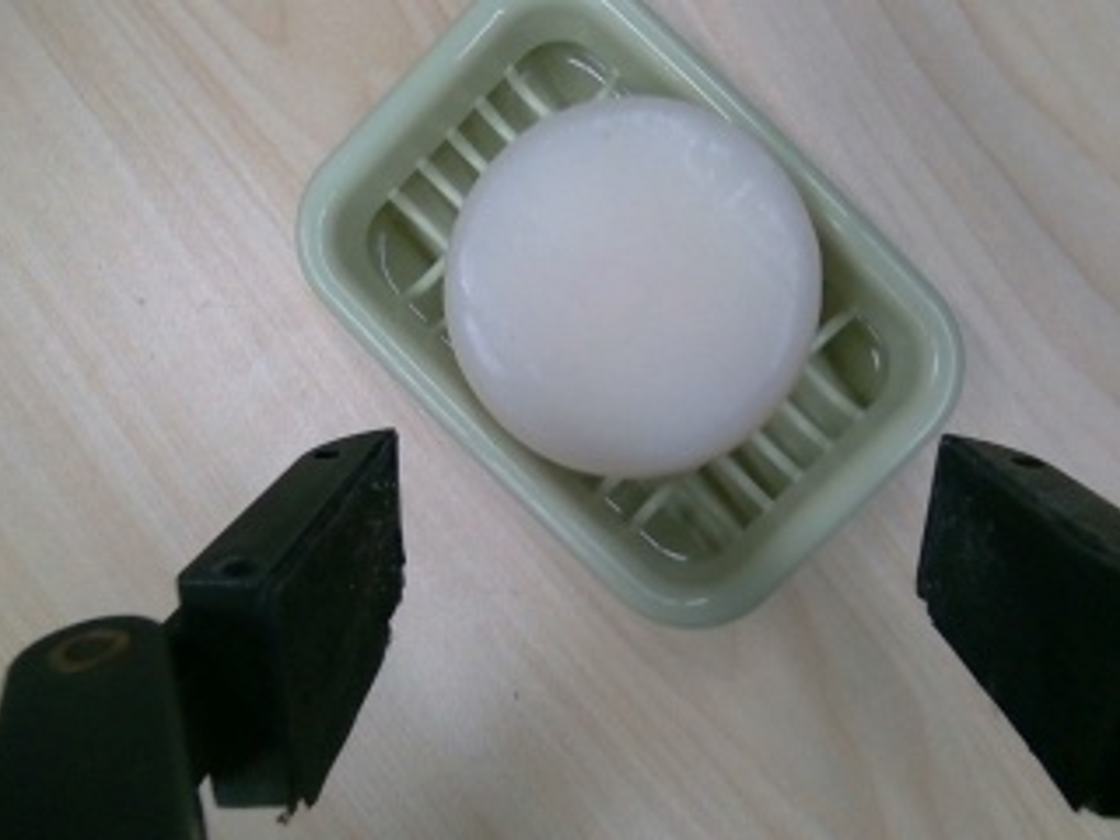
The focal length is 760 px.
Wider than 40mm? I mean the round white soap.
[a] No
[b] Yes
b
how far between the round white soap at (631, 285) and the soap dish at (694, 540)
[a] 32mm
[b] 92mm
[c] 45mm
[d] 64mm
d
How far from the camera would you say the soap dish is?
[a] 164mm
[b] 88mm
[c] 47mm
a
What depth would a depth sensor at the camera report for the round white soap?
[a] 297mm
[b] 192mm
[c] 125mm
c
